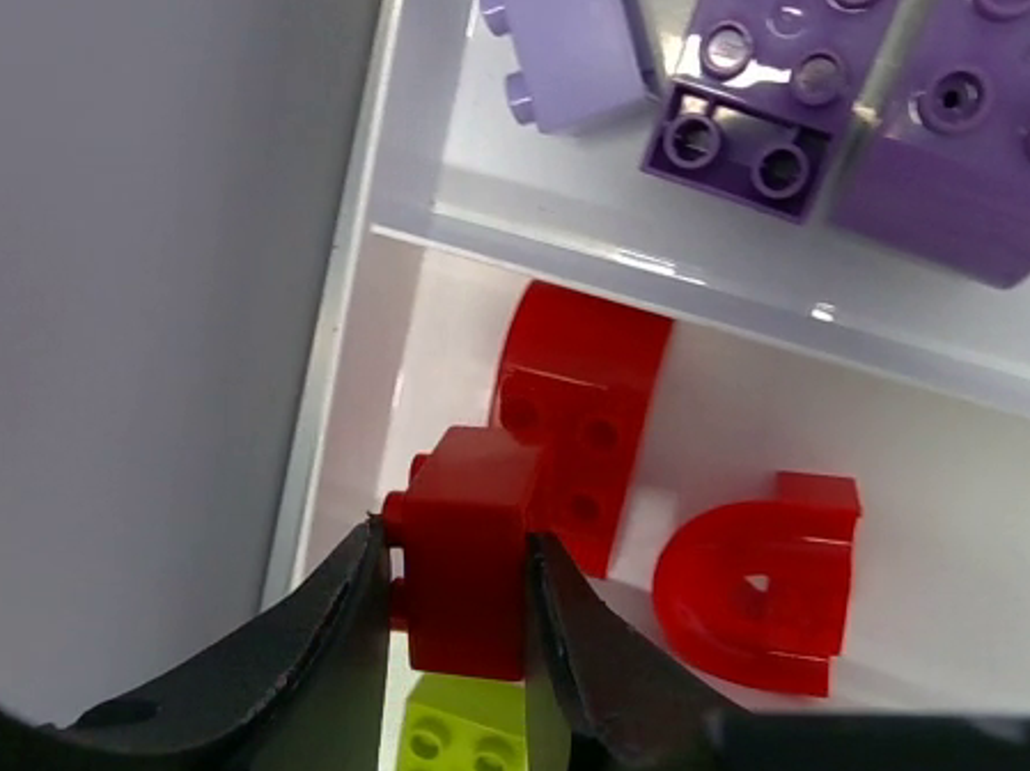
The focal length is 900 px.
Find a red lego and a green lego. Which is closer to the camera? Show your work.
Red lego: pixel (751, 590), depth ≈ 18.8 cm
Green lego: pixel (459, 765), depth ≈ 21.2 cm
Depths: 18.8 < 21.2
Answer: red lego
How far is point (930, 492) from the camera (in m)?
0.184
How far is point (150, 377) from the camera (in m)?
0.194
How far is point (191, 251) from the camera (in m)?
0.191
